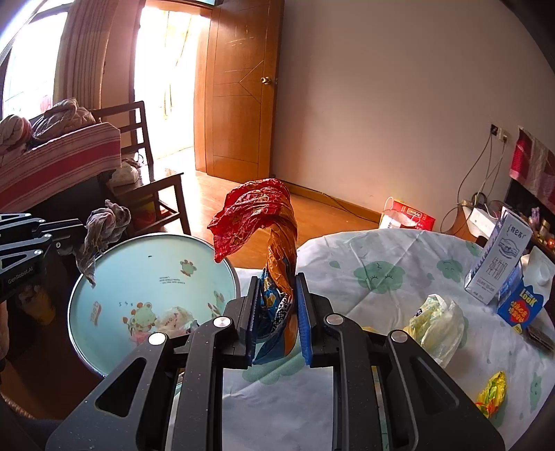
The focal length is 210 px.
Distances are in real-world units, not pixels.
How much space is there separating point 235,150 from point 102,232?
1915mm

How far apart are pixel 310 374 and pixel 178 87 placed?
381.4 centimetres

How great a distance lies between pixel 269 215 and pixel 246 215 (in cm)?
2.1

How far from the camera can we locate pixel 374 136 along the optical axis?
1.34m

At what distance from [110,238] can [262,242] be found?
3.787 ft

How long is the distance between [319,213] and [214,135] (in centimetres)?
129.3

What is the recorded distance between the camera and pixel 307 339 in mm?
73

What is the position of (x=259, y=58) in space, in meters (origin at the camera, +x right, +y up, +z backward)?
(-0.121, 1.380, -1.345)

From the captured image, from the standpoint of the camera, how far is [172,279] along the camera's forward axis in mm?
323

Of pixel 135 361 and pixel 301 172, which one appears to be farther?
pixel 301 172

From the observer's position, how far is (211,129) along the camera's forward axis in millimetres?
1944

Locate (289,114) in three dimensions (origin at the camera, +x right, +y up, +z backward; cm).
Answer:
(12.1, 93.6, -160.1)

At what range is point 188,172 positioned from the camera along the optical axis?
2.32 m

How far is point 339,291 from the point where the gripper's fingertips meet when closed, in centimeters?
10.7

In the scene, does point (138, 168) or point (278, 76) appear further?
point (278, 76)

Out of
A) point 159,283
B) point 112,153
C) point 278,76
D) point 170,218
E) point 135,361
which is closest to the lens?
point 135,361

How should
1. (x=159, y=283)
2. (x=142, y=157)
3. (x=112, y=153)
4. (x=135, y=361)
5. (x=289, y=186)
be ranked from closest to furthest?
(x=135, y=361) → (x=159, y=283) → (x=112, y=153) → (x=142, y=157) → (x=289, y=186)

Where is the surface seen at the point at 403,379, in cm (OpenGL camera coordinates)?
(3.9, -4.6, -4.4)

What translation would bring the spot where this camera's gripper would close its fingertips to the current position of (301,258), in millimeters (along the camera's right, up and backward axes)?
(32, 0, -123)

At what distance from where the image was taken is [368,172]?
58.54 inches

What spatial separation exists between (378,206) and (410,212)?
337 mm

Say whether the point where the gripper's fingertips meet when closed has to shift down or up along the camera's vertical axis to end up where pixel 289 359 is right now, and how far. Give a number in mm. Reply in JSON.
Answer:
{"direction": "down", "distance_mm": 66}

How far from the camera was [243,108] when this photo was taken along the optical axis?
1653 millimetres

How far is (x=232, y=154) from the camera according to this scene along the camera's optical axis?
194.6cm

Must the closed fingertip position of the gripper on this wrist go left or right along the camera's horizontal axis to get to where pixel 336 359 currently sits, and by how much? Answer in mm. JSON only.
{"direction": "right", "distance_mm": 22}

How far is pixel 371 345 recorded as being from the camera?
0.220 feet

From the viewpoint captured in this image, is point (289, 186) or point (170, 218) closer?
point (170, 218)
